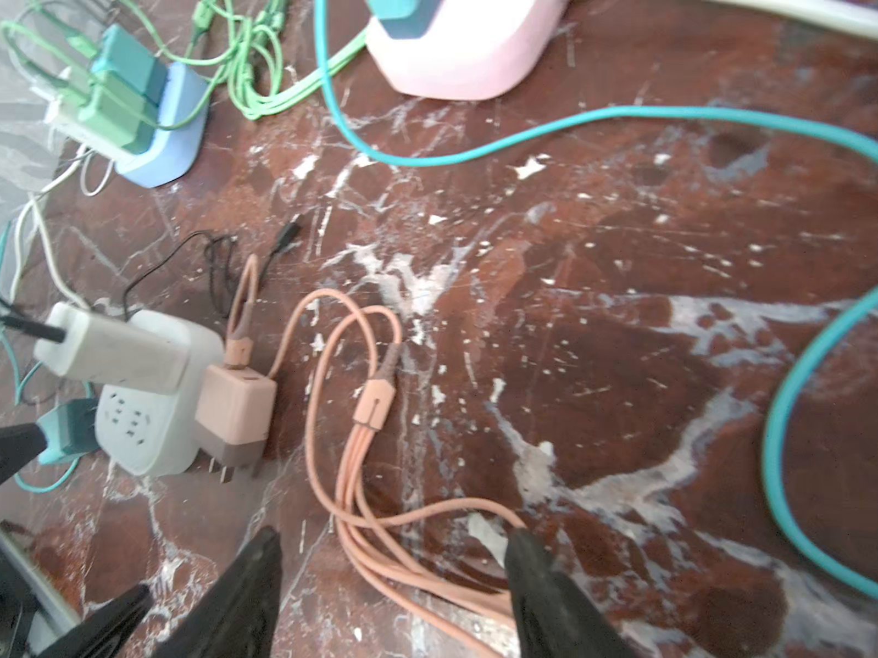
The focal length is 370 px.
Input: To put the teal plug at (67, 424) at the image centre by sliding the object itself, should it move left or right? Answer in JSON.
Output: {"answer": "right"}
Input: Gripper's leading side when heading for the teal plug, camera view: right or left? Answer in JSON.
Output: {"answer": "left"}
